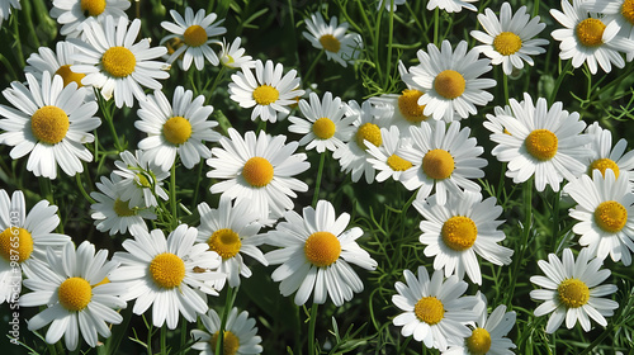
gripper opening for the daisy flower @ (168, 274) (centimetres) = 4.1
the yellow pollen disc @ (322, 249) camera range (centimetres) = 41.0
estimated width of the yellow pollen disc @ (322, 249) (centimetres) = 1.4
